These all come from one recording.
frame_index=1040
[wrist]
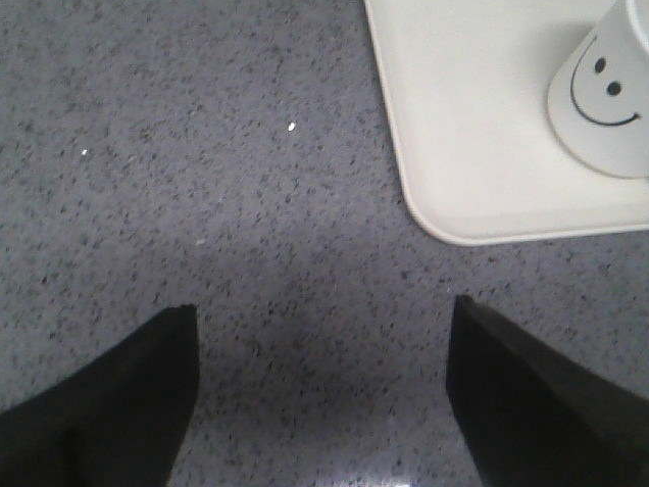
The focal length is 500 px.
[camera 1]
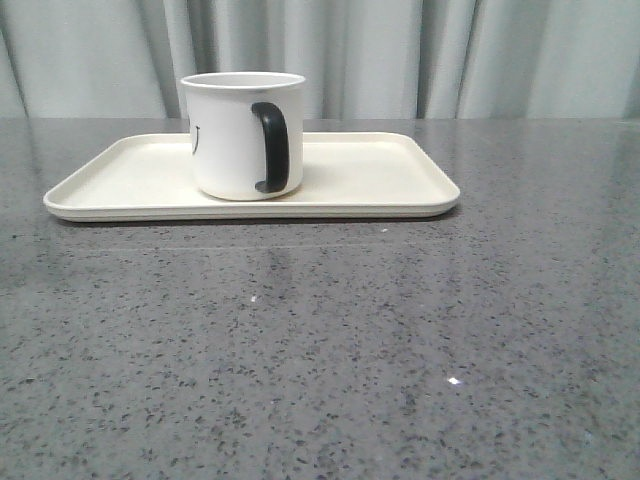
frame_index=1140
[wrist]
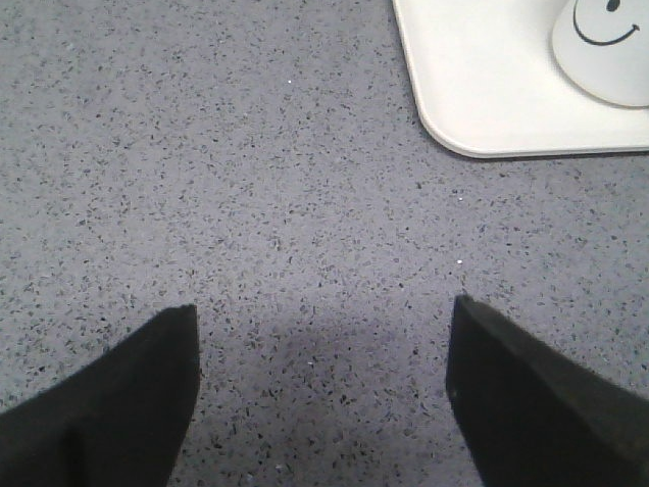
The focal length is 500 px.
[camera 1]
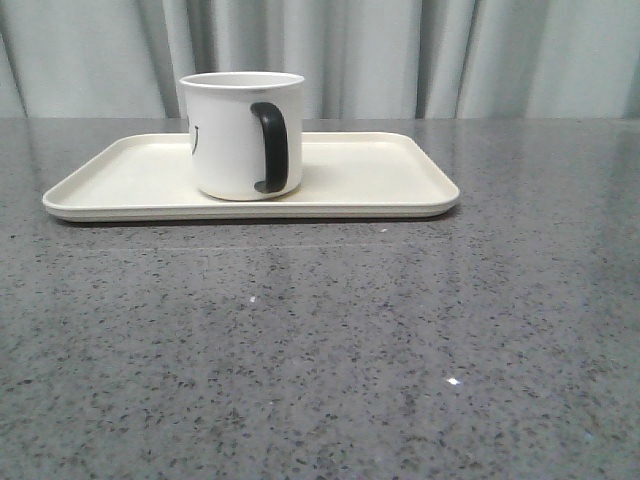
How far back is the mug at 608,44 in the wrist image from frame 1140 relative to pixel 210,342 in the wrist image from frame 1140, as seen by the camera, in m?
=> Something like 0.052 metres.
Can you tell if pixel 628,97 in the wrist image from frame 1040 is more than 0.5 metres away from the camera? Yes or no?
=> no
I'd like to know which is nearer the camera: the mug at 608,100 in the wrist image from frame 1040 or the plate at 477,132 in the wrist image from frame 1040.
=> The mug, I think.
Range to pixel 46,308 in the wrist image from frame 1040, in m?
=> Pixel 46,308 in the wrist image from frame 1040 sits about 0.242 metres away.
